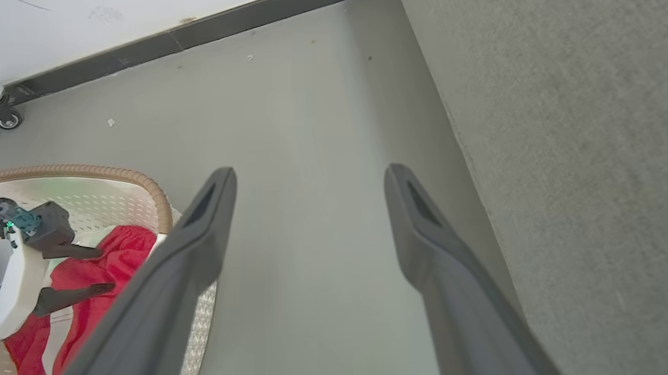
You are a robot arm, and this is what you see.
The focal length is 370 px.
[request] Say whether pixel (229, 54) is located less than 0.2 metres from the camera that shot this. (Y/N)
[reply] N
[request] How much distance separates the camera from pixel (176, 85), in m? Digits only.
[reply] 0.54
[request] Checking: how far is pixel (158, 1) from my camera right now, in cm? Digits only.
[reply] 48
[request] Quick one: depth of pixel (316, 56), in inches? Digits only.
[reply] 20
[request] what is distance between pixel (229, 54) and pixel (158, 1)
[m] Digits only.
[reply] 0.12
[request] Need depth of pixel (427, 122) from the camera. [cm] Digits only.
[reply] 45
